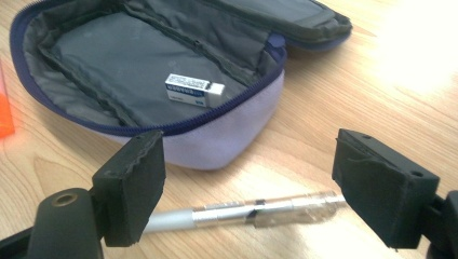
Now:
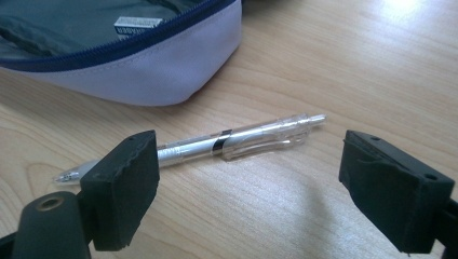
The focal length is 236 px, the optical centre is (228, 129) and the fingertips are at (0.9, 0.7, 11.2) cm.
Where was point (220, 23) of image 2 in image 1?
[264, 99]
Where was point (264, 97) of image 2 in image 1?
[295, 166]
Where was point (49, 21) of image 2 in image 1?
[104, 62]
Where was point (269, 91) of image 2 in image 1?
[300, 159]
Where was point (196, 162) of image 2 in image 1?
[230, 226]
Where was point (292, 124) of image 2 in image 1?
[320, 202]
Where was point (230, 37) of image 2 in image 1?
[270, 108]
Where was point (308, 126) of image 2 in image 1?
[335, 206]
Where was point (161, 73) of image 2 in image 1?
[209, 146]
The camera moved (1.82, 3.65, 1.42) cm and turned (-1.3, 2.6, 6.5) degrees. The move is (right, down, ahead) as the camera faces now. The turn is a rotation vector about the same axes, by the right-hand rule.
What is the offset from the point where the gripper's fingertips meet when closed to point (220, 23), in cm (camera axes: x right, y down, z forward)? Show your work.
Match in image 1: (264, 99)
Lens distortion: small
Corrected for the turn = (264, 99) rotated by (1.3, -2.6, -6.5) degrees = (249, 90)
Parallax in y = 90 - 23 = 67 px
Pixels from centre = 90 - 129 = -39 px
Depth = (focal length × move down - pixels from centre × move ahead) / parallax = (236 × 3.65 - (-39) × 1.42) / 67 = (861.4 - (-55.38)) / 67 = 916.78 / 67 = 13.7 cm
Right of the camera = (x - centre x) × depth / focal length = (220 - 228) × 13.7 / 236 = -0.5 cm
Down from the camera = (y - centre y) × depth / focal length = (23 - 129) × 13.7 / 236 = -6.2 cm
Offset = (right, down, depth) - fingertips = (-0.5, -6.2, 13.7) - (0.9, 0.7, 11.2) = (-1.4, -6.9, 2.5) cm
Would the fingertips close on that exact spot? no
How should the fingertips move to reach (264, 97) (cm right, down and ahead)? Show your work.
Match in image 1: (295, 166)
Lens distortion: small
Corrected for the turn = (295, 166) rotated by (1.3, -2.6, -6.5) degrees = (287, 153)
Parallax in y = 153 - 97 = 56 px
Pixels from centre = 153 - 129 = 24 px
Depth = (focal length × move down - pixels from centre × move ahead) / parallax = (236 × 3.65 - 24 × 1.42) / 56 = (861.4 - 34.08) / 56 = 827.32 / 56 = 14.8 cm
Right of the camera = (x - centre x) × depth / focal length = (264 - 228) × 14.8 / 236 = 2.3 cm
Down from the camera = (y - centre y) × depth / focal length = (97 - 129) × 14.8 / 236 = -2.0 cm
Offset = (right, down, depth) - fingertips = (2.3, -2.0, 14.8) - (0.9, 0.7, 11.2) = (1.4, -2.7, 3.6) cm
Would the fingertips close on that exact spot? no
